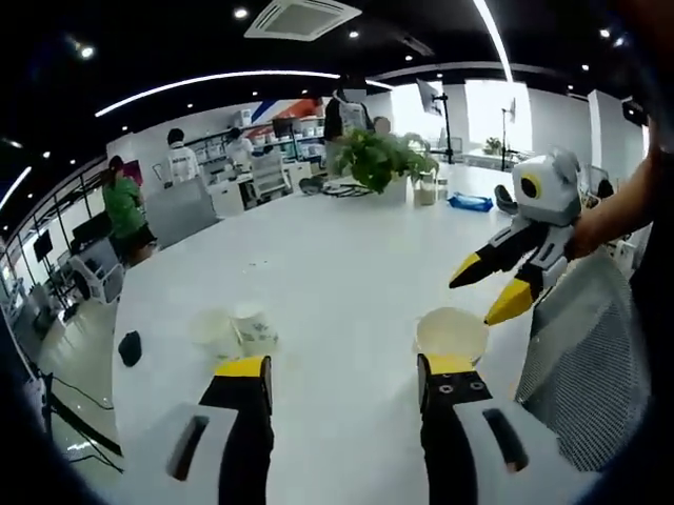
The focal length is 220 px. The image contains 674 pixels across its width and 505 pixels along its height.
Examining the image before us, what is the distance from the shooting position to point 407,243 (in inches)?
22.18

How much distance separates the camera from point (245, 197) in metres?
2.990

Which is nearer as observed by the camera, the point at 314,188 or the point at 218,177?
the point at 314,188

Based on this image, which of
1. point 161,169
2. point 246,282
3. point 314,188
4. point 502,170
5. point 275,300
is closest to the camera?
point 275,300

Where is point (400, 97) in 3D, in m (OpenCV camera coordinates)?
(1.596, -4.232, 4.873)

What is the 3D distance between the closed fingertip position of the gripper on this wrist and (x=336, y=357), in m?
0.197

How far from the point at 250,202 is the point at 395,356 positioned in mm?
3251

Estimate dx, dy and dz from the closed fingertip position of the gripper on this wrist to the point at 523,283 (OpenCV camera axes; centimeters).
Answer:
(15.7, -2.4, 1.8)

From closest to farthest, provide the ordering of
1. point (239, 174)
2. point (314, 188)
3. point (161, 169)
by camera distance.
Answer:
point (314, 188)
point (161, 169)
point (239, 174)

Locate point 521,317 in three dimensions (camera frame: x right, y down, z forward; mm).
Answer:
(311, 113, 281)

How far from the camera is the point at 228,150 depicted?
347.6cm

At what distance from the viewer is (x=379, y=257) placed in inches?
20.49

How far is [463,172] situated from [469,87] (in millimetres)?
4593

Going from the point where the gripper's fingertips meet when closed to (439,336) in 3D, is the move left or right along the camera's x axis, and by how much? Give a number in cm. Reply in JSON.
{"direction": "right", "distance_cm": 9.9}

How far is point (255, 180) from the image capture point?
2798mm

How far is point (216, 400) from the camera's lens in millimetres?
61

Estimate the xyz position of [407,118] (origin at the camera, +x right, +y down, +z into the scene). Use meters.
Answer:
(1.709, -3.534, 4.951)

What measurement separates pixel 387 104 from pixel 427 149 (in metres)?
5.983

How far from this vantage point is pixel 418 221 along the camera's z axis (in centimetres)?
67.9

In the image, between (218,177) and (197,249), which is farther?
(218,177)

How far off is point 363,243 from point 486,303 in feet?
1.135

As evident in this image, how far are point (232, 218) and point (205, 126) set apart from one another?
15.547 ft

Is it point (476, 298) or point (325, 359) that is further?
point (476, 298)

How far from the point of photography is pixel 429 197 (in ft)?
2.658

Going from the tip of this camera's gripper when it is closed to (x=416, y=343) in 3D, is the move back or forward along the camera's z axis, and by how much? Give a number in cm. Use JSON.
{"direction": "forward", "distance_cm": 6.3}

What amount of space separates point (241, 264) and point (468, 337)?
563mm

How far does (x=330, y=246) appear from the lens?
59.9 centimetres
